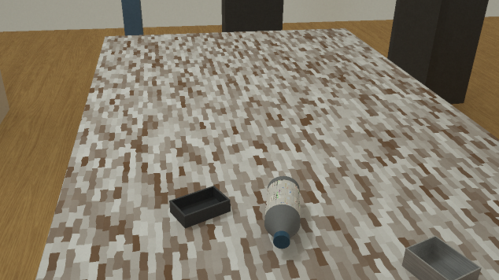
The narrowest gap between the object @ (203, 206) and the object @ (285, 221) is 0.073 meters.
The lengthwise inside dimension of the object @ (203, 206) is 0.096 meters.
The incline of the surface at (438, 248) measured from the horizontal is 90°.
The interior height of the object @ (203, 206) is 0.025 meters.
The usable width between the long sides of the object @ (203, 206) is 0.057 meters.
